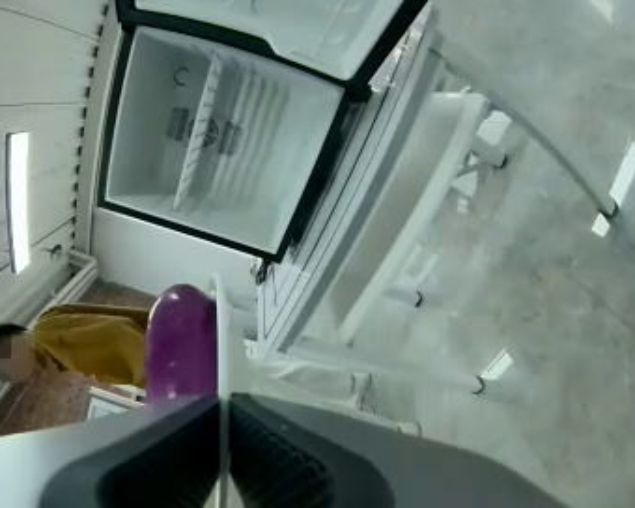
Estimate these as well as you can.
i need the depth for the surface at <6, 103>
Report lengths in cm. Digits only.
115.3
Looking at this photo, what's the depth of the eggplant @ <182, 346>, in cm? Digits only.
12.4
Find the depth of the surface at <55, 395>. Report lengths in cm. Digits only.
182.6
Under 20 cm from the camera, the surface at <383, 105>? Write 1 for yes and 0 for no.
0
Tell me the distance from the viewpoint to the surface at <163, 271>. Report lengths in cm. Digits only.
344.7
